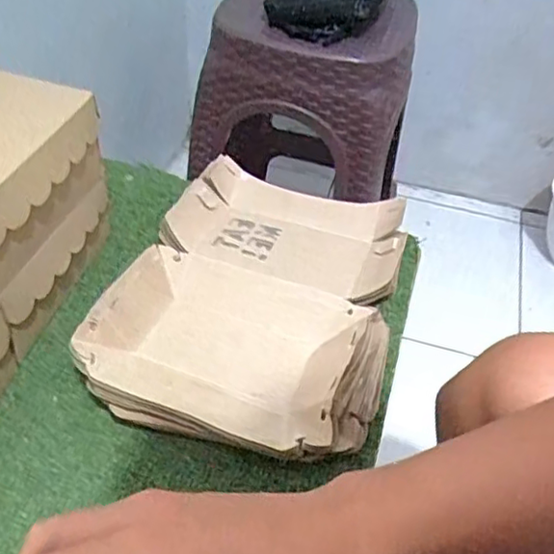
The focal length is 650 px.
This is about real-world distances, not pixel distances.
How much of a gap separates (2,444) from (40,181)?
0.617 ft

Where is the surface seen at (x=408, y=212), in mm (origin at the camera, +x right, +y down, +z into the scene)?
(280, -137, 1395)

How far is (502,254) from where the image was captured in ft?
4.339

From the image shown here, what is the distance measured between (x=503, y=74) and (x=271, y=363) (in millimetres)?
894

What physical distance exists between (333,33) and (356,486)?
71.1cm

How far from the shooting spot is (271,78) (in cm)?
89.1

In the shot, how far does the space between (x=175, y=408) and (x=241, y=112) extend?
63.3 cm

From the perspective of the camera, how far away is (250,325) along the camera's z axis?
51.0 cm

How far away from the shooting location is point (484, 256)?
131.9cm

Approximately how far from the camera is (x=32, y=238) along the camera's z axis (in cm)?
45.8

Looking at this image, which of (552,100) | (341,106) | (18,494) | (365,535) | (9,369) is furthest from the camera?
(552,100)

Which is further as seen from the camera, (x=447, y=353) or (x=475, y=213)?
(x=475, y=213)

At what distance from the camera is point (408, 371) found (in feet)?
3.579

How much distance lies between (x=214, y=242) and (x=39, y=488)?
25.2cm

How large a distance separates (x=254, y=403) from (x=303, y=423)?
4.3 cm

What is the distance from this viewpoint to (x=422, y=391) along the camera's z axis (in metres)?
1.085

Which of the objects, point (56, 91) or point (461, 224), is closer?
point (56, 91)

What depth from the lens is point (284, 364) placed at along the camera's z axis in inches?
19.08

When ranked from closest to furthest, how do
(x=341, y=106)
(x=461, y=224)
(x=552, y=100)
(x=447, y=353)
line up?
(x=341, y=106)
(x=447, y=353)
(x=552, y=100)
(x=461, y=224)

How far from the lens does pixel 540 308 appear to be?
1.304 meters

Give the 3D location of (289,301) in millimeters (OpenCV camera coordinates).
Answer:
(10, 20, 530)

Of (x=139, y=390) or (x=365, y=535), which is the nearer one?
(x=365, y=535)

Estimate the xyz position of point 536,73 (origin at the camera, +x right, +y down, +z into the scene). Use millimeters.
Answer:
(450, -353, 1156)
